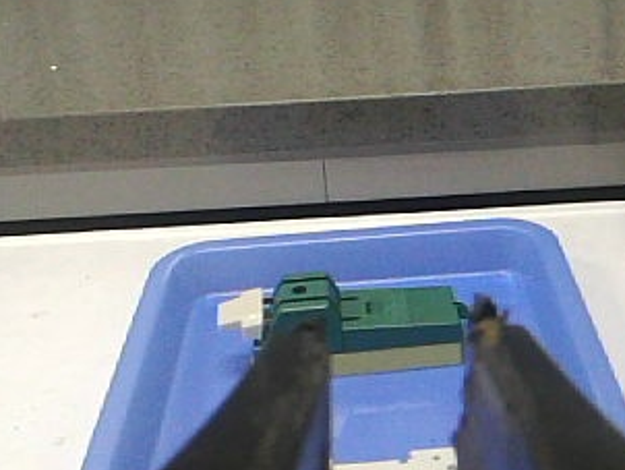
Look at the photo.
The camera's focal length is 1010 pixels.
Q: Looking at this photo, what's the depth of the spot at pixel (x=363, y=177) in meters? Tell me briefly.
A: Roughly 0.760 m.
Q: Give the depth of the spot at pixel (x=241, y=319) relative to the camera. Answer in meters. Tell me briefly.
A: 0.578 m from the camera.
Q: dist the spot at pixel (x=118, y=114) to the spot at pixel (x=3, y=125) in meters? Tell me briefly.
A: They're about 0.084 m apart.
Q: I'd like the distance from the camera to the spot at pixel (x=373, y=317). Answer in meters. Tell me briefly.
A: Maybe 0.580 m.
